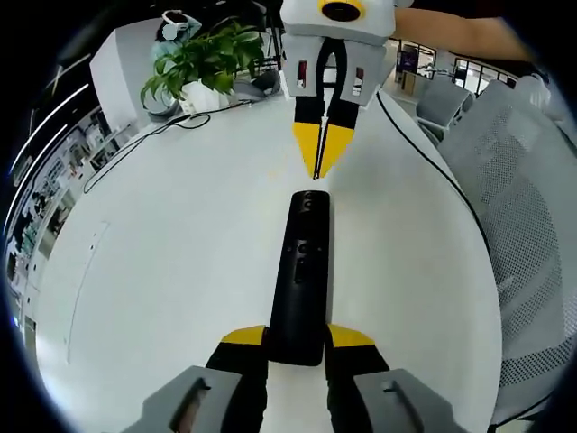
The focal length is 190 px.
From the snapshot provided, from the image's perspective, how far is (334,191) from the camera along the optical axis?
0.204 meters

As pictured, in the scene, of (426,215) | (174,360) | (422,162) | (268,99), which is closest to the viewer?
(174,360)

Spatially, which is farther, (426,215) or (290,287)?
(426,215)

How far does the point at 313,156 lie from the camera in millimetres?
140

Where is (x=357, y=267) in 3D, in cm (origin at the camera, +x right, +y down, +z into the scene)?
(4.9, 3.1, 15.2)

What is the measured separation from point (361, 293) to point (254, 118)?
397mm

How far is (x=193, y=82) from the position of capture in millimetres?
353

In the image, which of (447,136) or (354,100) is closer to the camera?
(354,100)

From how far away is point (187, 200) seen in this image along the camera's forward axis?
8.57 inches

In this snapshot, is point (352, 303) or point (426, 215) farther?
point (426, 215)

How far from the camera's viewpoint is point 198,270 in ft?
0.521

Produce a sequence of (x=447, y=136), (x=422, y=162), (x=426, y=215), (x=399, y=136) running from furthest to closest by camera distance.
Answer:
(x=447, y=136)
(x=399, y=136)
(x=422, y=162)
(x=426, y=215)

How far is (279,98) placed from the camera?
44.9cm

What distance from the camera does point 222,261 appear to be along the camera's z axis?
16.4 cm

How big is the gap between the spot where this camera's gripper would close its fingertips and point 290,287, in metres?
0.012

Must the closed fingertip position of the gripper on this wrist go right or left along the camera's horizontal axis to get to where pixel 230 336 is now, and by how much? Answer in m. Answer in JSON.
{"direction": "left", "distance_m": 0.035}

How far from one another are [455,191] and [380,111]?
285 mm

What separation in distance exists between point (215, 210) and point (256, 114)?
0.999 feet

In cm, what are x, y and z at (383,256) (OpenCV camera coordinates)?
(7.5, 2.3, 15.5)

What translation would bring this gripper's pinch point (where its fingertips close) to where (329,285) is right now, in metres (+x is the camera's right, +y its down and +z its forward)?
(0.027, -0.007, 0.021)

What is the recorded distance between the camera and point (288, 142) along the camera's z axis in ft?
0.909

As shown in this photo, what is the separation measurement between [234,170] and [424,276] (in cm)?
25.8

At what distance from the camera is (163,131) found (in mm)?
444

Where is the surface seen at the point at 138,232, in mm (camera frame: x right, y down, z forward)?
(-222, 3, 194)

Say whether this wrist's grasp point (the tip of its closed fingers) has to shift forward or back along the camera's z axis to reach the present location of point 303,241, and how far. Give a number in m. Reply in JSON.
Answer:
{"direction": "forward", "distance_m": 0.025}

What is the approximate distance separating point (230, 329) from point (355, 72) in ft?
0.726

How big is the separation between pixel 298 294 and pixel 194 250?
118mm
